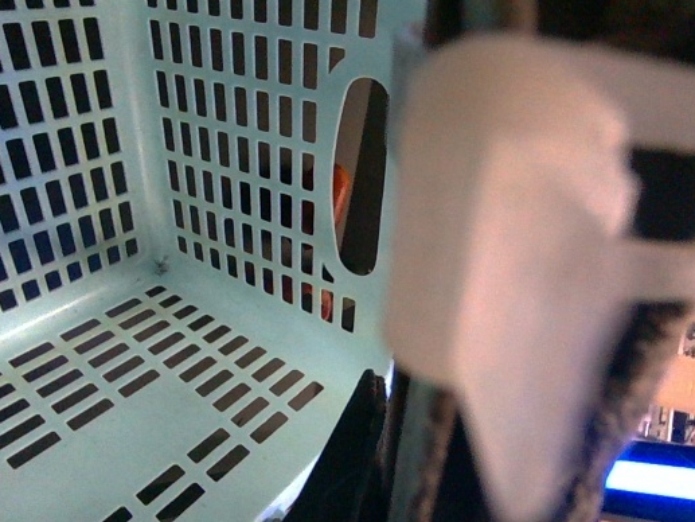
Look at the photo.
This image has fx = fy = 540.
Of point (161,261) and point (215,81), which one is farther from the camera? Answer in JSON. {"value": "point (161,261)"}
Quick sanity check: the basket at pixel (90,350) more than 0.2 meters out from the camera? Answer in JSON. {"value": true}
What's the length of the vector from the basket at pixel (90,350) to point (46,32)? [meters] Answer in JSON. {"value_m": 0.176}
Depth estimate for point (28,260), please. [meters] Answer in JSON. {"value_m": 0.315}
